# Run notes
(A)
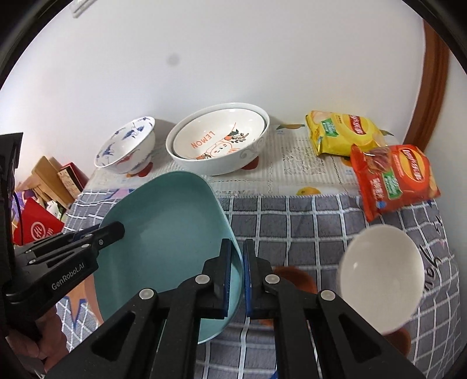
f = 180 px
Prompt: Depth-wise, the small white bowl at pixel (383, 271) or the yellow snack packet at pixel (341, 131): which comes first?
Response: The small white bowl.

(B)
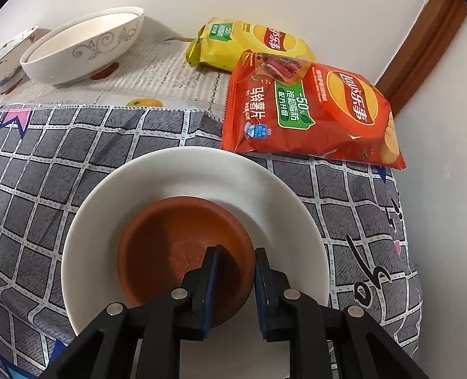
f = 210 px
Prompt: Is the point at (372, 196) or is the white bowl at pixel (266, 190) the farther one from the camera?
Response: The point at (372, 196).

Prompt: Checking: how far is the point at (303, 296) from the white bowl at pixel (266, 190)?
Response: 2.2 in.

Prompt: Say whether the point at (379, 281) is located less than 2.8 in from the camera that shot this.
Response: No.

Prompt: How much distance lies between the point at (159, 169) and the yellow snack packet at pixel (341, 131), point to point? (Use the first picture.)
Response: 15.0 in.

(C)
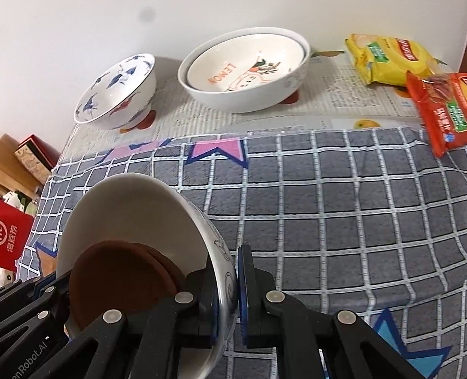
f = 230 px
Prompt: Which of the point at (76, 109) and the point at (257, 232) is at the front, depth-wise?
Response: The point at (257, 232).

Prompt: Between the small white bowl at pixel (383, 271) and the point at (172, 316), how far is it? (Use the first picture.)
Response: 9.2 in.

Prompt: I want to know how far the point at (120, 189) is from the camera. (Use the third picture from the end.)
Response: 13.7 in.

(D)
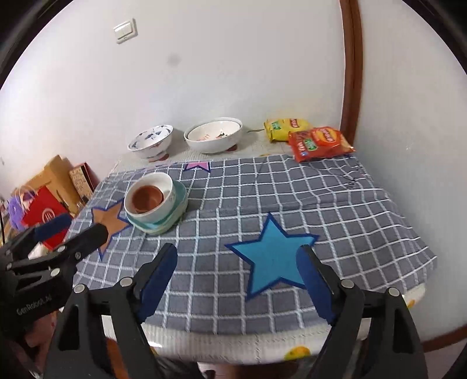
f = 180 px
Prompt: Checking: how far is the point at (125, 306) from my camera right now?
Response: 2.3 in.

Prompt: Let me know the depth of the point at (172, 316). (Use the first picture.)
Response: 2.0 in.

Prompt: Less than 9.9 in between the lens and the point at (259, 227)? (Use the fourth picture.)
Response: No.

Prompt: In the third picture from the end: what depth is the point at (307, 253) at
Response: 3.7 in.

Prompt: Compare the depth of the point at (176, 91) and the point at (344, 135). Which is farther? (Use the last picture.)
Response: The point at (344, 135).

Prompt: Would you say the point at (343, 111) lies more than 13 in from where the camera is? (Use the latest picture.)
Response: Yes.

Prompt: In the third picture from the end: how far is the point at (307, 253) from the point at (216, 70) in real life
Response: 9.7 in.

